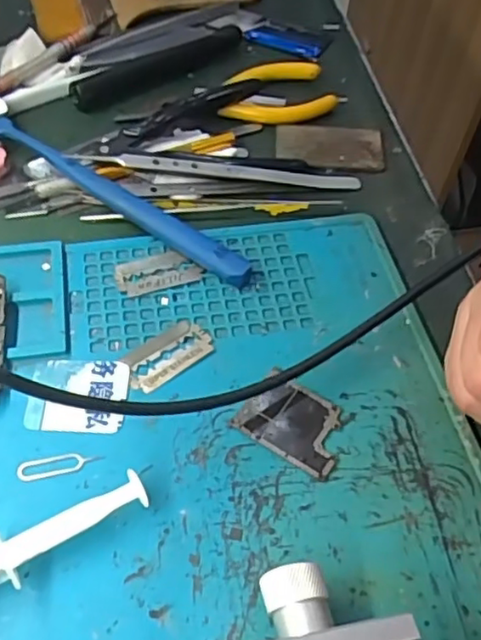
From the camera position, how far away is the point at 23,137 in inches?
13.37

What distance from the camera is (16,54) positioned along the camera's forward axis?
1.317ft

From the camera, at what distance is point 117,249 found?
1.020ft

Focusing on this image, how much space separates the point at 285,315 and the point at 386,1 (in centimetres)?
95.8

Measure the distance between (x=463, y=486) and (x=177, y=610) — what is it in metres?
0.117

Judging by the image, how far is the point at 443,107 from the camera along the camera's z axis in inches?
37.11

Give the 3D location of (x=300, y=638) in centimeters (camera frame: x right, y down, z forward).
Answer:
(1.7, 9.2, 17.3)

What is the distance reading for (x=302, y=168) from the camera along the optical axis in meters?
0.350

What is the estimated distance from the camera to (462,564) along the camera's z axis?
22.1 centimetres

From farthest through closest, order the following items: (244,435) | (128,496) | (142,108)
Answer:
(142,108) > (244,435) > (128,496)

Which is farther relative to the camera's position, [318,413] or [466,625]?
[318,413]

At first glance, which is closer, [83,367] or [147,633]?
[147,633]

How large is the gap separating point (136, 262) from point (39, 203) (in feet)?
0.226

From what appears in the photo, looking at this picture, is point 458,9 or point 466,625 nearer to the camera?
point 466,625

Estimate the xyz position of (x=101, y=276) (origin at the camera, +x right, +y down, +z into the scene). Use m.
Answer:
(-0.067, -0.020, 0.299)

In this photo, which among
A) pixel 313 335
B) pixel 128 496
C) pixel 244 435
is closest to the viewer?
pixel 128 496

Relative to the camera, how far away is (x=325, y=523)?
227 mm

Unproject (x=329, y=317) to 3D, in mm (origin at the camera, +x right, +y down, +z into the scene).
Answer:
(40, 0, 290)

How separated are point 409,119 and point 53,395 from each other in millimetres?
921

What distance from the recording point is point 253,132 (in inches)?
14.94

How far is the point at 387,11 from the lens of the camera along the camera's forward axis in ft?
3.600

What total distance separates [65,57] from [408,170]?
0.231 metres

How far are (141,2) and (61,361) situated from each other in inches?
12.32
